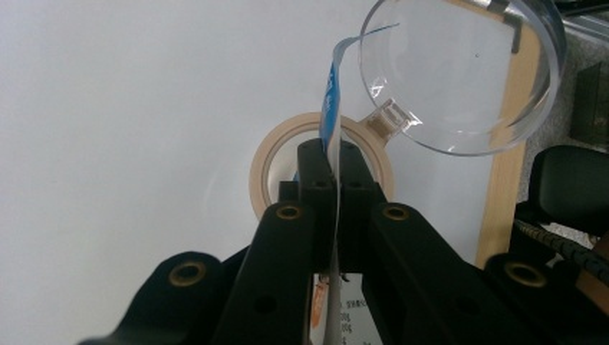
Between the spot at (72, 48) and the beige tape roll at (266, 168), the nearer to the camera turns out to be the beige tape roll at (266, 168).
The camera is separated from the spot at (168, 55) by 26.3 cm.
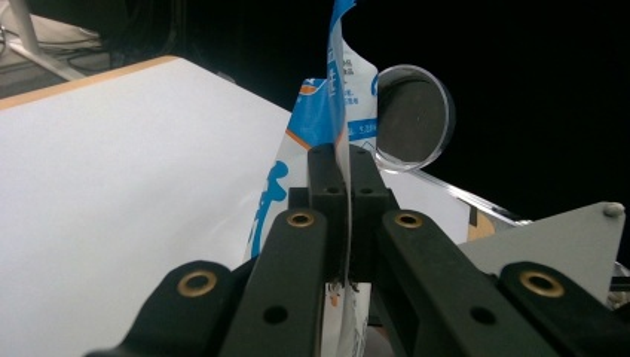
Between the spot at (239, 37) and the spot at (314, 217), the nearer to the camera turns out to be the spot at (314, 217).
The camera is separated from the spot at (95, 316) by 22.2 cm.
